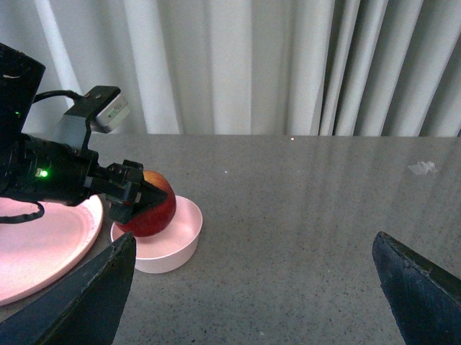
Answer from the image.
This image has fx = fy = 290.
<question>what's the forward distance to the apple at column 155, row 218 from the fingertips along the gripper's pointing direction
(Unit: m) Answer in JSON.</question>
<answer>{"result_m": 0.209}</answer>
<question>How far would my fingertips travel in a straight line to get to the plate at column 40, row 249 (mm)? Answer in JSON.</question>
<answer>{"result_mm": 416}</answer>
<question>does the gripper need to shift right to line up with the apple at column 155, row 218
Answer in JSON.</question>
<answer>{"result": false}</answer>
